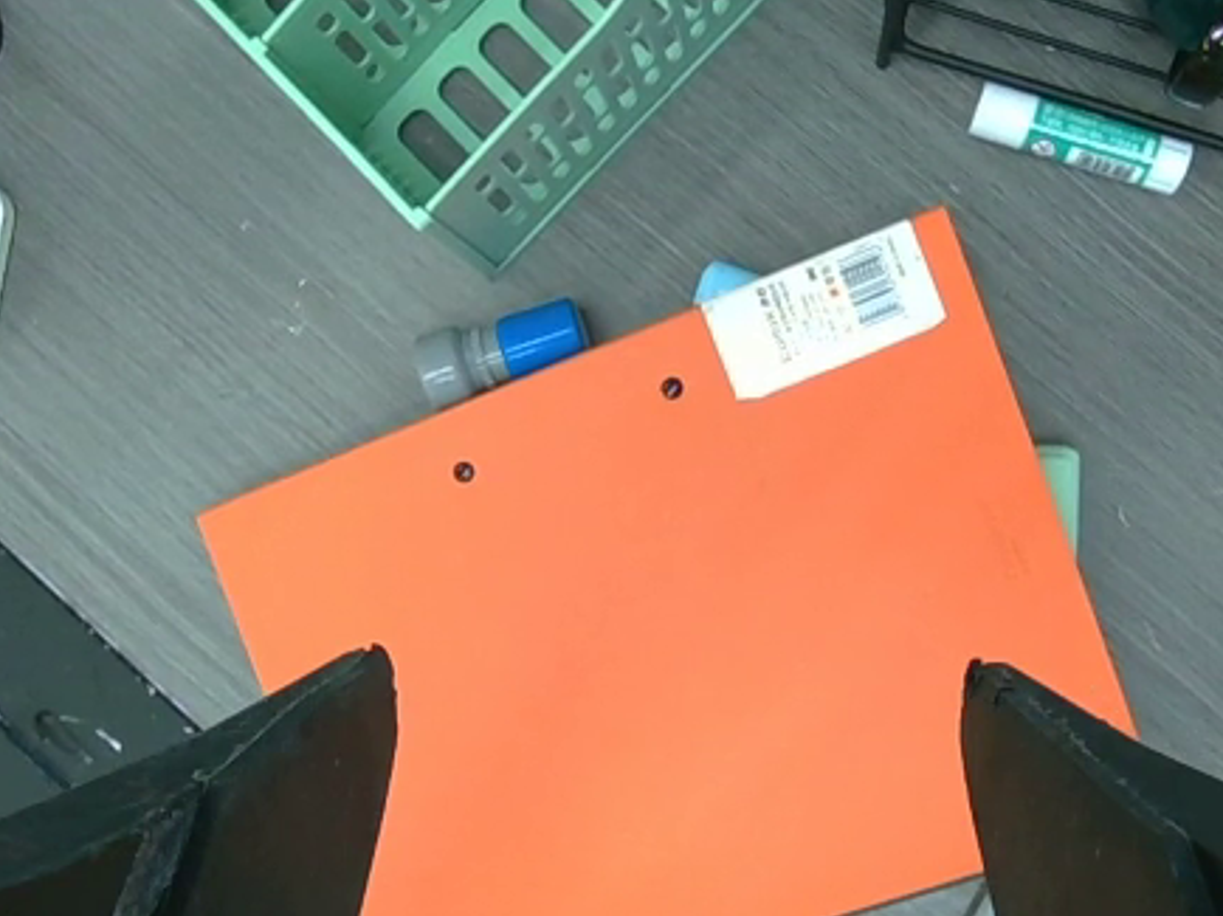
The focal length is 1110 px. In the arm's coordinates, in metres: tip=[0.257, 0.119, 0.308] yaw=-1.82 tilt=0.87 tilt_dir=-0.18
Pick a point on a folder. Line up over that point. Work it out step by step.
Folder: pixel (680, 613)
Going straight down, the gripper lands at: (749, 592)
Gap right in the image ≈ -0.027 m
Gap up in the image ≈ -0.009 m
Image right, in the arm's axes = (cos(yaw), sin(yaw)) = (cos(-1.82), sin(-1.82)) = (-0.247, -0.969)
Image up, in the arm's axes = (-sin(yaw), cos(yaw)) = (0.969, -0.247)
Move = gap right × image right + gap up × image up = -0.027 × (-0.247, -0.969) + (-0.009) × (0.969, -0.247) = (-0.002, 0.028) m
Goal = tip + move = (0.257, 0.119) + (-0.002, 0.028) = (0.255, 0.147) m
Length of the move = √((-0.002)² + 0.028²) = 0.028 m
Already lined up (within 0.02 m)? 0.028 ≥ 0.02, so no
